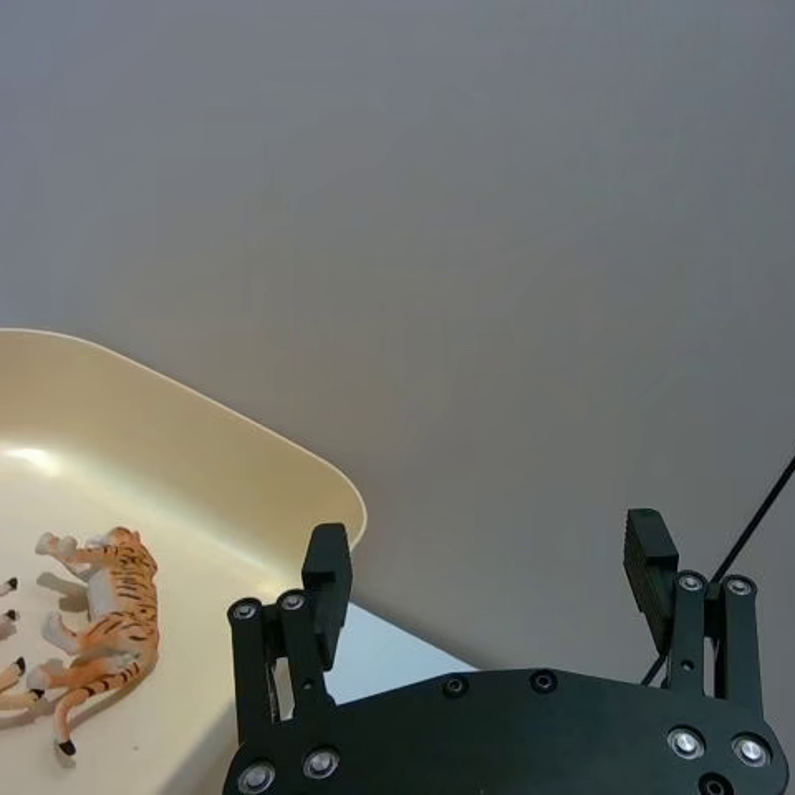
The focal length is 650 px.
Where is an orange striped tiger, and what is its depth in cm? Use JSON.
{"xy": [115, 563], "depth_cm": 31.4}
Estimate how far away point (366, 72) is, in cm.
29.4
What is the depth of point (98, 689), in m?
0.277
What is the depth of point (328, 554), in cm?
16.3
